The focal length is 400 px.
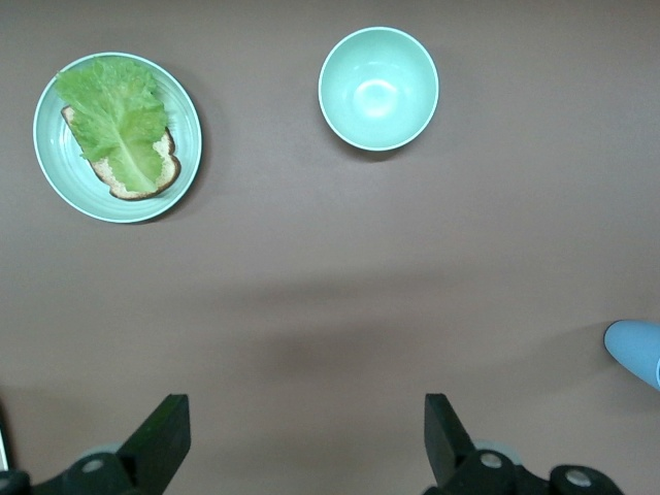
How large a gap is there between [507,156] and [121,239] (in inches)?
20.16

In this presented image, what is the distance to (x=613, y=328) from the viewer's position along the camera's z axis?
1.758 feet

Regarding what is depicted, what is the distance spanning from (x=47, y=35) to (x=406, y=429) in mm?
687

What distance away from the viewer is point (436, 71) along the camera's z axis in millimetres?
499

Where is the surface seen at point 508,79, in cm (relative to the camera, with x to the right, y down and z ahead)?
(22.2, -21.8, 50.1)

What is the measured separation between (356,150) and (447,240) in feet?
0.55

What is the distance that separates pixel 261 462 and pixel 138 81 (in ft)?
1.71

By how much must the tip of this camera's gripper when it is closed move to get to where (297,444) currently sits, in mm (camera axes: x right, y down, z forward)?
(-39, 207, 391)

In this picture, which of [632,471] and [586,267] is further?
[632,471]

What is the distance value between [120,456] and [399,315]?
44.9 cm

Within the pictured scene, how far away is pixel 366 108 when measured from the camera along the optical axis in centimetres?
49.6

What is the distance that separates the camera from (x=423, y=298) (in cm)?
53.3

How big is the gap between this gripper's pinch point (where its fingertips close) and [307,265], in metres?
0.36

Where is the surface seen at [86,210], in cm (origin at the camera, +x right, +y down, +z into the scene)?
(-30.6, -5.1, 49.1)

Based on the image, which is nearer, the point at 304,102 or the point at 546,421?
the point at 304,102

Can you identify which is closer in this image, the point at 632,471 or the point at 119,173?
the point at 119,173

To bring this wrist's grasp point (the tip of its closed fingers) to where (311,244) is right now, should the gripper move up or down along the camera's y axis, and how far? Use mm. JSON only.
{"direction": "up", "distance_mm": 72}

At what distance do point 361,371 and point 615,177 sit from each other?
0.42 meters

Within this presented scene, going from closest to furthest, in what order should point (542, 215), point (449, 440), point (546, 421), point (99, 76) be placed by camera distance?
point (449, 440) → point (99, 76) → point (542, 215) → point (546, 421)

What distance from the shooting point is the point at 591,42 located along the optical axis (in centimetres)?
49.7

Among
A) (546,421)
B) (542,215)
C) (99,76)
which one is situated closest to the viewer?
(99,76)

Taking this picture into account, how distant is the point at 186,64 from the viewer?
493 mm

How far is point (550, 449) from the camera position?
22.15 inches

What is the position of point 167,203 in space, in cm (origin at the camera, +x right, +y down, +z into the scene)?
(-20.5, -6.0, 49.4)

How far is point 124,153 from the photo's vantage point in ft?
1.54

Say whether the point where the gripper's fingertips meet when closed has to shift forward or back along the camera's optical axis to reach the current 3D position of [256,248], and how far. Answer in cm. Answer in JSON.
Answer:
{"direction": "forward", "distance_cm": 35.7}

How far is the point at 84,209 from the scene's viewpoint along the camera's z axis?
49.0cm
